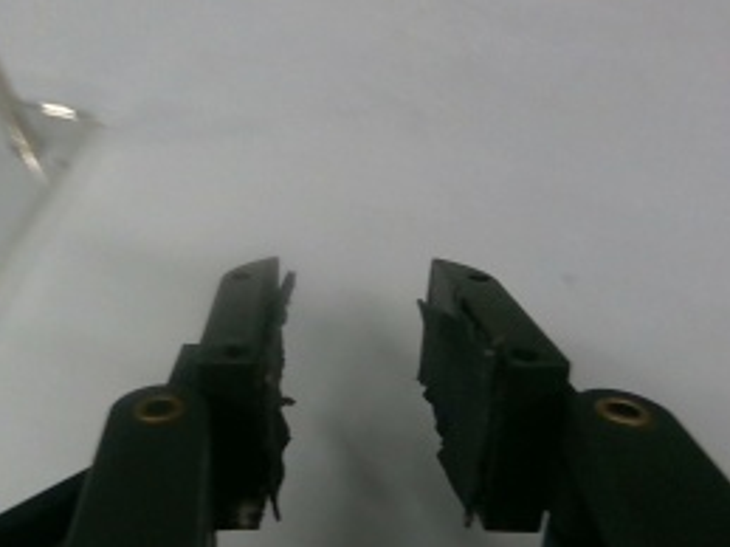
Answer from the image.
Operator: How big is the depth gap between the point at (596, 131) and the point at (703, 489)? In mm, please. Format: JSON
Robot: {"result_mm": 128}
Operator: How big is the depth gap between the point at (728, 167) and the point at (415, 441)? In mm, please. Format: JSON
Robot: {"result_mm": 52}
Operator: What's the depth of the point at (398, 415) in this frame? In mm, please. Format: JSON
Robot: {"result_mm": 133}
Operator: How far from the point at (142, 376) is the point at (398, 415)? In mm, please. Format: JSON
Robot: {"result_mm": 57}
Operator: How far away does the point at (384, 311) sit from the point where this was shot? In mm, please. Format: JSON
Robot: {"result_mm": 147}
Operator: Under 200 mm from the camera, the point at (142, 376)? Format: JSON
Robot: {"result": true}
